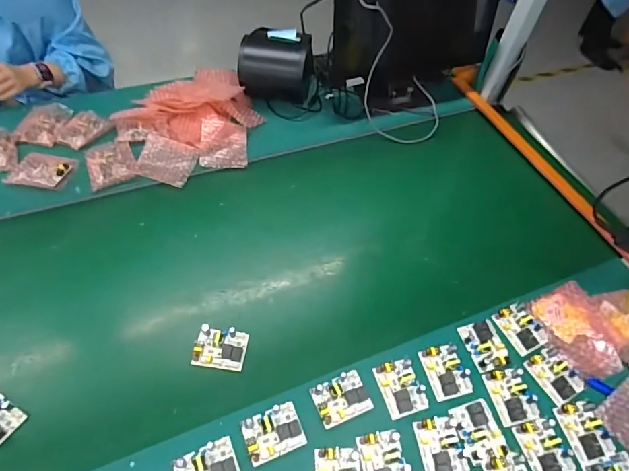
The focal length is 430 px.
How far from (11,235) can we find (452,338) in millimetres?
827

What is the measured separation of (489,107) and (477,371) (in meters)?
0.76

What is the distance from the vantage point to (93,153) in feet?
3.00

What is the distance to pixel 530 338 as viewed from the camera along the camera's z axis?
29.39 inches

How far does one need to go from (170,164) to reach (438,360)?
658 millimetres

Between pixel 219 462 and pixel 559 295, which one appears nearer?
pixel 219 462

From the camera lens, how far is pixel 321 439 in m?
0.63

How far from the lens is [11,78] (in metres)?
0.95

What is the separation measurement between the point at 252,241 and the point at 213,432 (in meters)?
0.46

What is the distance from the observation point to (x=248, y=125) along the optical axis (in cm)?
100.5

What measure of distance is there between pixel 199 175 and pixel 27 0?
633 mm

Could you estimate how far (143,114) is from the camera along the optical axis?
38.02 inches

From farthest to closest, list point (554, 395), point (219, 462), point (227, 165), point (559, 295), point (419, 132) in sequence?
point (419, 132) → point (227, 165) → point (559, 295) → point (554, 395) → point (219, 462)

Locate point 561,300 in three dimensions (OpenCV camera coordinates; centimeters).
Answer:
(45.3, 11.9, 79.3)

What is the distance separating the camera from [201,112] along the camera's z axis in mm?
976

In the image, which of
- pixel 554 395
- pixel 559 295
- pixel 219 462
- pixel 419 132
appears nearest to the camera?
pixel 219 462

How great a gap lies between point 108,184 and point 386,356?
0.64 metres

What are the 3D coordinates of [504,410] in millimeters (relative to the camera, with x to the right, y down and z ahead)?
(298, 274, 677)

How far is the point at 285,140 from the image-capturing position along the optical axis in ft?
3.33

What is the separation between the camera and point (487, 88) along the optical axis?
1.14 m

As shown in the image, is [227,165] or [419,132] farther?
[419,132]

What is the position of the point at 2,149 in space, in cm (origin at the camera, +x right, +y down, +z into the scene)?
(-65.5, -18.2, 90.7)

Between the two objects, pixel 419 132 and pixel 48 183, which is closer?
pixel 48 183
